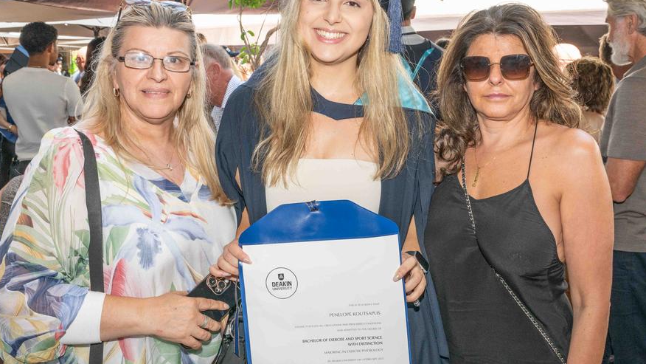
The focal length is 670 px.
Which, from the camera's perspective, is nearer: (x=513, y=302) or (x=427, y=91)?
(x=513, y=302)

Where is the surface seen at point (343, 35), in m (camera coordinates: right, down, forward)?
(0.06, -0.44, 2.02)

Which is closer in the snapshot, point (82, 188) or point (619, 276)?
point (82, 188)

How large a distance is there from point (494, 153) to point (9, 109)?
5274 mm

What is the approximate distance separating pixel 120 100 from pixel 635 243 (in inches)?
96.4

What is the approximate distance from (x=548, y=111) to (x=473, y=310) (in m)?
0.64

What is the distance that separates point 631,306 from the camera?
3182 millimetres

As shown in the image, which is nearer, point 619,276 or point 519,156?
point 519,156

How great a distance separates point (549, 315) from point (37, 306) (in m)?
1.38

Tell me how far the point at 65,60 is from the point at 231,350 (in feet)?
62.9

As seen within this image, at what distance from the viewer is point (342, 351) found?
1751 millimetres

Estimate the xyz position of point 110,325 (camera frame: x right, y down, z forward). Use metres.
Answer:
(-0.55, 0.37, 1.75)

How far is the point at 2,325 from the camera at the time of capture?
5.83 ft

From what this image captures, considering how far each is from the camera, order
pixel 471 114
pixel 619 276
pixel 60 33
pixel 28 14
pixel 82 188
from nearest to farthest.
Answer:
pixel 82 188
pixel 471 114
pixel 619 276
pixel 28 14
pixel 60 33

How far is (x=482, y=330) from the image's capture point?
1.94m

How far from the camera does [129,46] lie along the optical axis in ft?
6.41

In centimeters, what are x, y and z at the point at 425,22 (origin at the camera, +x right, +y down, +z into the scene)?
(135, -210, 878)

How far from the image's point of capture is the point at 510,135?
204cm

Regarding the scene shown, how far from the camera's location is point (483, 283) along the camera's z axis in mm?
1928

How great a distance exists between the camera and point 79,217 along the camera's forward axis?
1.76 meters

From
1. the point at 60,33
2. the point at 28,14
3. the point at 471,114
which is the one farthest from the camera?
the point at 60,33

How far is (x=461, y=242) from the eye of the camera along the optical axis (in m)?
1.96

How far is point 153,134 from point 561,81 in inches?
48.7
